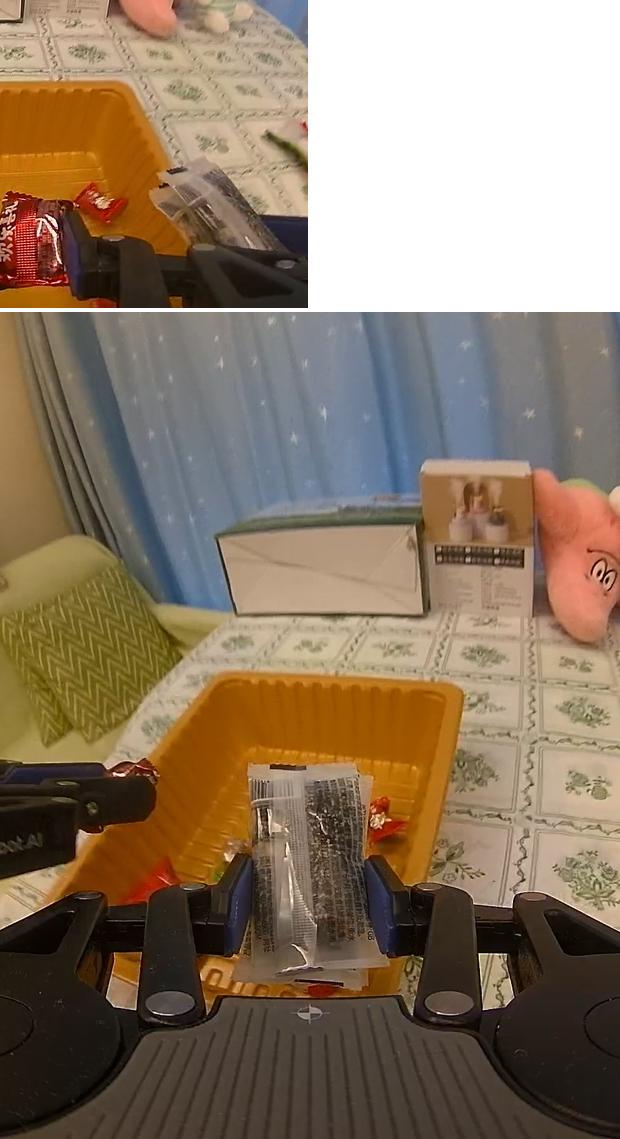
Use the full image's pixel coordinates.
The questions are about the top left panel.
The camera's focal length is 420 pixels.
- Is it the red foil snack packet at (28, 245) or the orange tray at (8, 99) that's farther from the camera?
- the orange tray
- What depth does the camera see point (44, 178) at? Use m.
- 0.364m
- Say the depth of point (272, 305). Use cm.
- 7.5cm
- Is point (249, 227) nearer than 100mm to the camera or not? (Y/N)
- N
